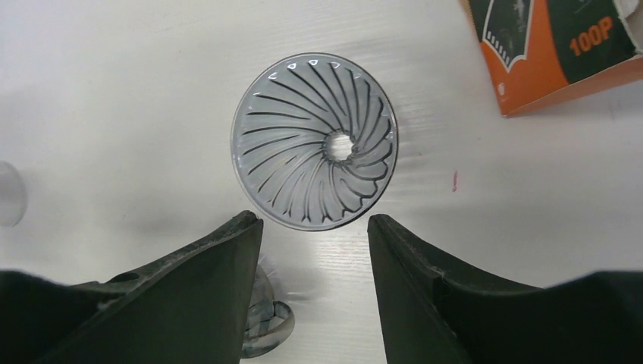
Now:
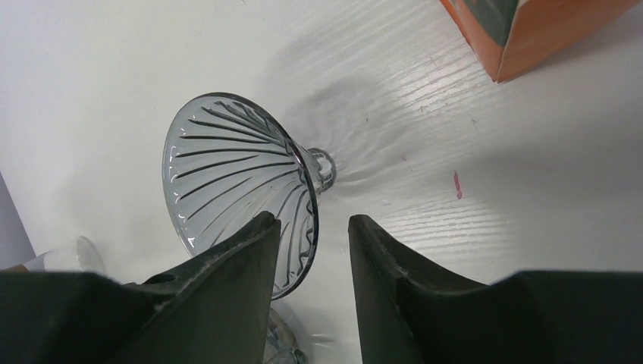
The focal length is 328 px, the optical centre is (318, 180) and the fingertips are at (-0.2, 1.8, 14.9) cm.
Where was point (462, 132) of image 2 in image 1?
[469, 144]
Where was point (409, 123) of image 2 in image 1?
[430, 128]
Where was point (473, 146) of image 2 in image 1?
[475, 156]
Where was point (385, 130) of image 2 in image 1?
[411, 129]
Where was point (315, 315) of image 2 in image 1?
[297, 274]
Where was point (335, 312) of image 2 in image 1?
[317, 273]
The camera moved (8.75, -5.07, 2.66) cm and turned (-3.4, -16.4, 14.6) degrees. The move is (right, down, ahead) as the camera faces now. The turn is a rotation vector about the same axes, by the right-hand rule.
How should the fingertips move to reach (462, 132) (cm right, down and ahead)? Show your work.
In image 1: (469, 144)
Lens distortion: small
With the camera's turn undone = (469, 144) rotated by (3.4, 16.4, -14.6) degrees = (585, 56)
Parallax in x = 585 - 462 = 123 px
Pixels from centre = 585 - 318 = 267 px
Depth = (focal length * move right - pixels from centre * move ahead) / parallax = (328 * 8.75 - 267 * 2.66) / 123 = (2870 - 710.22) / 123 = 2159.78 / 123 = 17.6 cm
Right of the camera = (x - centre x) * depth / focal length = (462 - 318) * 17.6 / 328 = 7.7 cm
Down from the camera = (y - centre y) * depth / focal length = (132 - 180) * 17.6 / 328 = -2.6 cm
Offset = (right, down, depth) - fingertips = (7.7, -2.6, 17.6) - (-0.2, 1.8, 14.9) = (7.9, -4.4, 2.7) cm
Between the fingers? no
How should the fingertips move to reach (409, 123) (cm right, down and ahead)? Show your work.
In image 1: (430, 128)
Lens distortion: small
With the camera's turn undone = (430, 128) rotated by (3.4, 16.4, -14.6) degrees = (528, 54)
Parallax in x = 528 - 409 = 119 px
Pixels from centre = 528 - 318 = 210 px
Depth = (focal length * move right - pixels from centre * move ahead) / parallax = (328 * 8.75 - 210 * 2.66) / 119 = (2870 - 558.6) / 119 = 2311.4 / 119 = 19.4 cm
Right of the camera = (x - centre x) * depth / focal length = (409 - 318) * 19.4 / 328 = 5.4 cm
Down from the camera = (y - centre y) * depth / focal length = (123 - 180) * 19.4 / 328 = -3.4 cm
Offset = (right, down, depth) - fingertips = (5.4, -3.4, 19.4) - (-0.2, 1.8, 14.9) = (5.6, -5.2, 4.5) cm
Between the fingers? no
